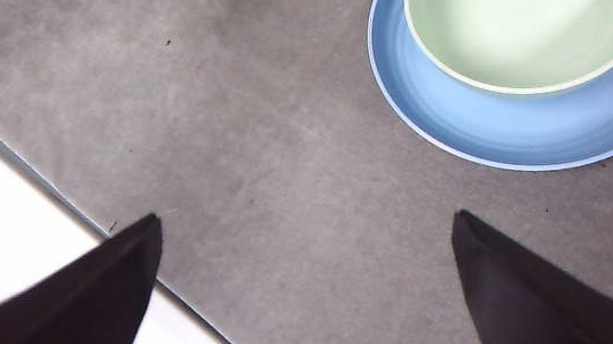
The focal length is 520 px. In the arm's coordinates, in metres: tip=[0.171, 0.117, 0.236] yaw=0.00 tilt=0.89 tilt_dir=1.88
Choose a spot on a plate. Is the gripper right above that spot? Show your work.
Plate: at (581, 126)
Spot straight below the gripper: (434, 310)
Gap right in the picture: about 0.098 m
Gap up in the picture: about 0.102 m
Picture right, in the arm's axes = (cos(yaw), sin(yaw)) = (cos(0.00), sin(0.00)) = (1.000, 0.000)
Picture up, in the arm's axes = (-sin(yaw), cos(yaw)) = (0.000, 1.000)
Move = gap right * picture right + gap up * picture up = 0.098 * (1.000, 0.000) + 0.102 * (0.000, 1.000) = (0.098, 0.102) m
Target = tip + move = (0.171, 0.117) + (0.098, 0.102) = (0.269, 0.219) m
Distance to move = sqrt(0.098^2 + 0.102^2) = 0.141 m
Lined up (within 0.02 m)? 0.141 >= 0.02, so no
